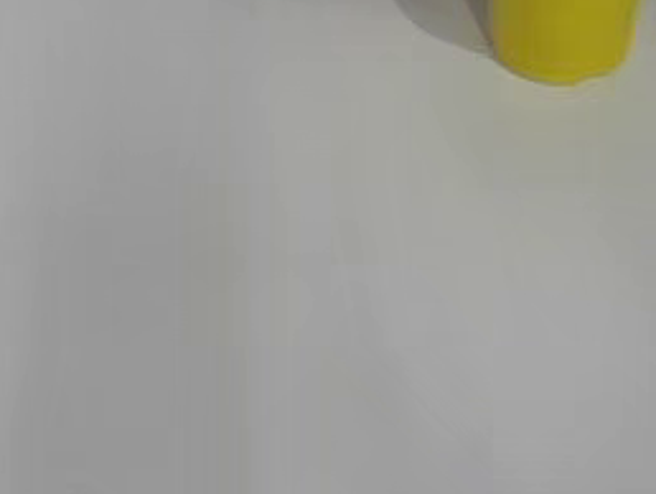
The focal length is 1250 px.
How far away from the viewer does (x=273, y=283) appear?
1.236 feet

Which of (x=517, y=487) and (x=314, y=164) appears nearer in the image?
(x=517, y=487)

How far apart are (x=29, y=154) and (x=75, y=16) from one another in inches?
2.89

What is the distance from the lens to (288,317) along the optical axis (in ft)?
1.206

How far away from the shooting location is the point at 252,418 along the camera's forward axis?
1.129ft

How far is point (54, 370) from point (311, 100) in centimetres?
13.3

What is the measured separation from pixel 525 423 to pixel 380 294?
61mm

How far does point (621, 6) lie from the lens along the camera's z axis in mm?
408

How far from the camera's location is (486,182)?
400mm

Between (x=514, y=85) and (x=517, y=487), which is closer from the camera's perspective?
(x=517, y=487)

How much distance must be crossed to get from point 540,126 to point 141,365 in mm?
155

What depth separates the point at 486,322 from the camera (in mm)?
362

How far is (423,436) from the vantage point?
33.7cm

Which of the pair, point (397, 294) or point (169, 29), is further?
point (169, 29)

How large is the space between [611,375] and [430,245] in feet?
0.228

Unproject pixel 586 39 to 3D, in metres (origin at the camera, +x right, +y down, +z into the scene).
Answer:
(0.085, -0.068, 0.414)

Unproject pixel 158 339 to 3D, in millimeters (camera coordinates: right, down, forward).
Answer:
(-49, 27, 365)

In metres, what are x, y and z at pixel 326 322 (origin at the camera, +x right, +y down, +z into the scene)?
(0.000, 0.022, 0.365)

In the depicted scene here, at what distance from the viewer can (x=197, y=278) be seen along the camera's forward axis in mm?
379

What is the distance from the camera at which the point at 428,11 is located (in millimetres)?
460

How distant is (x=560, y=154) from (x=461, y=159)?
0.032 m
